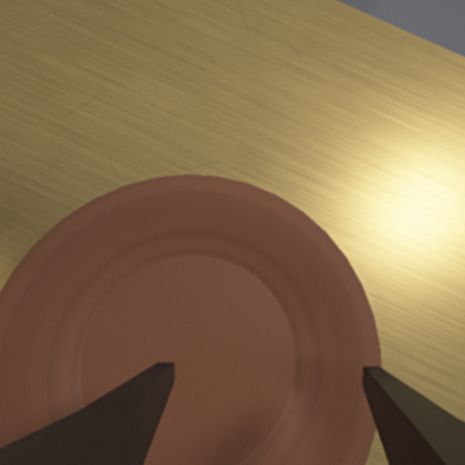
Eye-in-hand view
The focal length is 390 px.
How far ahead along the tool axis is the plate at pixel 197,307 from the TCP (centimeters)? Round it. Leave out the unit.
5

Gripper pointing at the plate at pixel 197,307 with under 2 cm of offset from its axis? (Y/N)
N

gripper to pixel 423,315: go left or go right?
right

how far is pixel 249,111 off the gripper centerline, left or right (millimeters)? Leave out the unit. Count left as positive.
11

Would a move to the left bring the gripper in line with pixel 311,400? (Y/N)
N

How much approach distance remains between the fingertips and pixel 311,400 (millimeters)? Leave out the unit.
34

